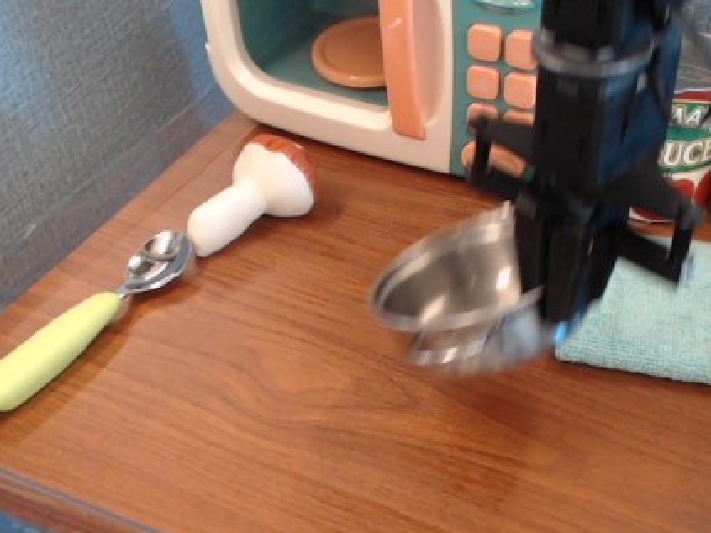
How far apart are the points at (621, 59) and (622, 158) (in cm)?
4.3
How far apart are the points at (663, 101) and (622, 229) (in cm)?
4.7
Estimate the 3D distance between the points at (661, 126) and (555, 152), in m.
0.04
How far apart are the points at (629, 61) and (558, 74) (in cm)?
2.3
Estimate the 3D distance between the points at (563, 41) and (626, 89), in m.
0.03
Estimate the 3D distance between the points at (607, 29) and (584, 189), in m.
0.06
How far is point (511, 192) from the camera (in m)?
0.40
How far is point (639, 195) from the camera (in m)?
0.35
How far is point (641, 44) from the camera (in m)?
0.34
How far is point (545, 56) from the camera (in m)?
0.33
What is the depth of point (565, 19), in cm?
32.9
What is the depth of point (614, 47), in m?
0.33
